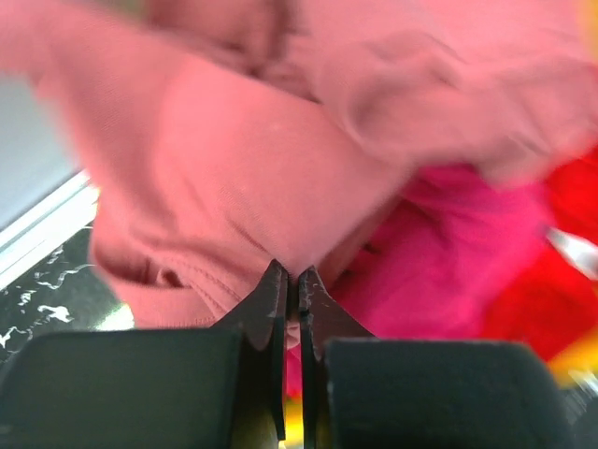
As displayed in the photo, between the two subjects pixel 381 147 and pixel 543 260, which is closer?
pixel 381 147

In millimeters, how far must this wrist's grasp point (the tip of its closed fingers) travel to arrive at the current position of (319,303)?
48

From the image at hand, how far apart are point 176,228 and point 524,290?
20.1 cm

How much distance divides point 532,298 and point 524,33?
0.149 m

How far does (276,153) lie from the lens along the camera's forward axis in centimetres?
15.1

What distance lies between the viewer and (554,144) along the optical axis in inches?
6.22

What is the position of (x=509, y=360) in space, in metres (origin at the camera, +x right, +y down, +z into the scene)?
(0.019, 0.012, 0.033)

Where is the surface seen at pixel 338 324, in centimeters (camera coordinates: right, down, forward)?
(0.9, 2.3, 8.7)

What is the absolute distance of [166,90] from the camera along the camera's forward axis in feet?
0.552

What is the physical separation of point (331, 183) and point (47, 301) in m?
0.235

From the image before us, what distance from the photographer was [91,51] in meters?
0.161

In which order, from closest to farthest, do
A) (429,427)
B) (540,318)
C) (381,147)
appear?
(429,427) → (381,147) → (540,318)

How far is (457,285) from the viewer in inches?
7.66

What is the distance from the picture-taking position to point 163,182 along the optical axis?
0.165m

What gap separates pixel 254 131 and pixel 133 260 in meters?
0.087

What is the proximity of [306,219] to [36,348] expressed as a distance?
115 millimetres

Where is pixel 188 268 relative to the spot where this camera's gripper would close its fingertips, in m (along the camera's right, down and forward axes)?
(-0.046, -0.002, 0.005)

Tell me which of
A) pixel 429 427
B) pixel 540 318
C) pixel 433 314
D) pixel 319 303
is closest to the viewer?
pixel 429 427

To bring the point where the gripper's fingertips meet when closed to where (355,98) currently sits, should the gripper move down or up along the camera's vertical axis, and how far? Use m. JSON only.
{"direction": "up", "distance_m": 0.070}

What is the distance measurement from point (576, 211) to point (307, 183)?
0.647ft

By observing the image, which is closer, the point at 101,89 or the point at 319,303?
the point at 319,303

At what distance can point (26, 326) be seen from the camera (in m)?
0.257

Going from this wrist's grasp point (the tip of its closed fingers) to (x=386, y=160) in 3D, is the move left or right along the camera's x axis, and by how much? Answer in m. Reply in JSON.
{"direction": "right", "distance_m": 0.037}

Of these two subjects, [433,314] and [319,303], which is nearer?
[319,303]

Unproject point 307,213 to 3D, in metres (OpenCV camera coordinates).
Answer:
(0.003, -0.006, 0.145)

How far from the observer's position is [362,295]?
7.27 inches

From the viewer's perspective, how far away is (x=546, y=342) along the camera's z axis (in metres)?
0.210
